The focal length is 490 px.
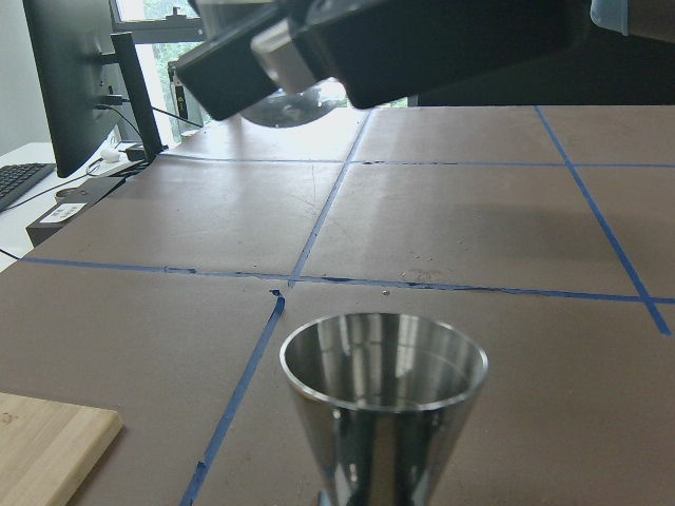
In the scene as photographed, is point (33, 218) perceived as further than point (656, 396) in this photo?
Yes

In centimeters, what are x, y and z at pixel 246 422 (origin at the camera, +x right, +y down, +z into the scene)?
(-7.9, 14.3, 42.1)

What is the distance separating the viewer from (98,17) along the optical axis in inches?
39.91

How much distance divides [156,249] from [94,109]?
1.518 feet

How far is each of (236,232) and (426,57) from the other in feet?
2.05

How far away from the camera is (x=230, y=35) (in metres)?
0.17

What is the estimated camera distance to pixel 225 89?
0.17 m

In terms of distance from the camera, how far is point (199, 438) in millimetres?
410

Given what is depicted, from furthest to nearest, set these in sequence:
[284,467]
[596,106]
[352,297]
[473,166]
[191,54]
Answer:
[596,106] > [473,166] > [352,297] > [284,467] > [191,54]

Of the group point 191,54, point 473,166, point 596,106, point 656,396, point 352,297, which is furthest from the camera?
point 596,106

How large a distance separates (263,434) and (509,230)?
0.45 m

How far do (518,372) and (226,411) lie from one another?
26.8cm

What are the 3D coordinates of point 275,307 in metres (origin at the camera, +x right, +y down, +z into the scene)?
(-0.071, 0.059, 0.560)

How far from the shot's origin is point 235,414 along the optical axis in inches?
16.89

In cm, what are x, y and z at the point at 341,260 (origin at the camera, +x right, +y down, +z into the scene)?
(0.4, 0.7, 63.7)

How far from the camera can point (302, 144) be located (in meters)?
1.05

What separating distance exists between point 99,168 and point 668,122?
4.389ft

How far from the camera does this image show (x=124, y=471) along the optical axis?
1.264 feet

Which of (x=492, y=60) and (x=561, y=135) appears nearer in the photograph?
(x=492, y=60)

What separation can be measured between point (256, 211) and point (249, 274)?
0.601 ft

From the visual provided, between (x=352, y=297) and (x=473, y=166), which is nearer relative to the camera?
(x=352, y=297)

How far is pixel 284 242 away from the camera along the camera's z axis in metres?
0.69

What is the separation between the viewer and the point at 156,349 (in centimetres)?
50.9
